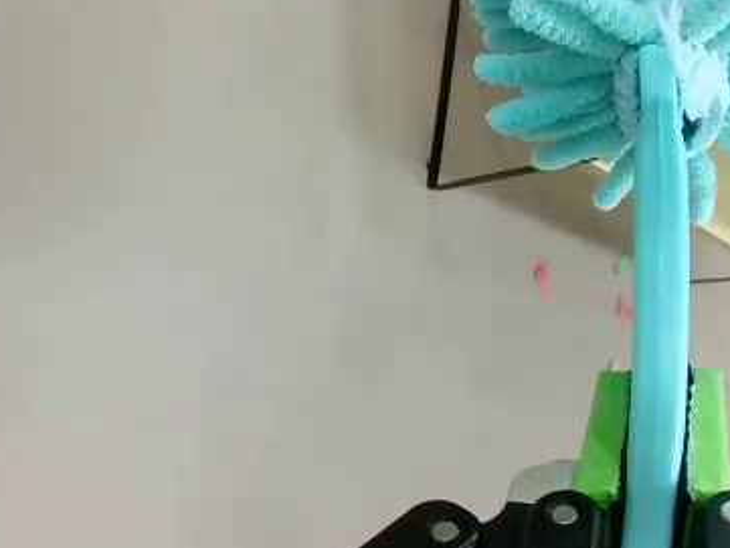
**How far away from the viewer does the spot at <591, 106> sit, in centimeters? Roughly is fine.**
The spot at <591, 106> sits about 16 cm away.

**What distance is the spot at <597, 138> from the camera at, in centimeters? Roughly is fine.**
Roughly 17 cm from the viewpoint.

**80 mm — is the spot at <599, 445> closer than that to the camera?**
No

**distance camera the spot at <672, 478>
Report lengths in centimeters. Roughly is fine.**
Estimated at 12 cm.

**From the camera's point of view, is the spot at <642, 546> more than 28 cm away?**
No

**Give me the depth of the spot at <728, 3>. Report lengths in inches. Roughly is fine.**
Depth: 5 in.

